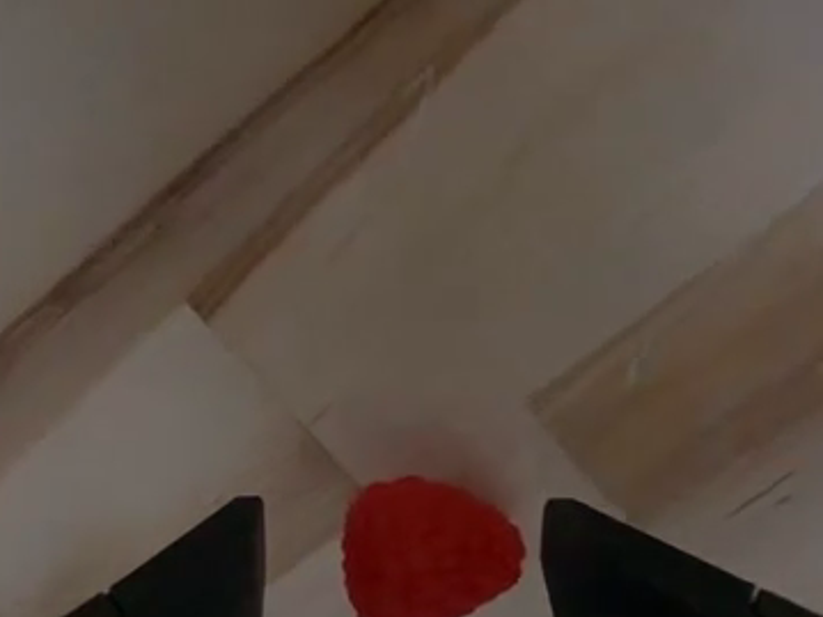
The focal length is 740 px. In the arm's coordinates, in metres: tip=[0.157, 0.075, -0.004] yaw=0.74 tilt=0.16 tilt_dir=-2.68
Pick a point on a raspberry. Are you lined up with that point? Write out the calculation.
Raspberry: pixel (434, 553)
Spot straight below the gripper: (405, 540)
Error right in the image ≈ 0.004 m
Error up in the image ≈ 0.000 m
Image right, in the arm's axes = (cos(yaw), sin(yaw)) = (cos(0.74), sin(0.74)) = (0.738, 0.674)
Image up, in the arm's axes = (-sin(yaw), cos(yaw)) = (-0.674, 0.738)
Move = error right × image right + error up × image up = 0.004 × (0.738, 0.674) + 0.000 × (-0.674, 0.738) = (0.003, 0.003) m
Target = tip + move = (0.157, 0.075) + (0.003, 0.003) = (0.160, 0.078) m
Length of the move = √(0.003² + 0.003²) = 0.004 m
Lined up (within 0.02 m)? 0.004 < 0.02, so yes
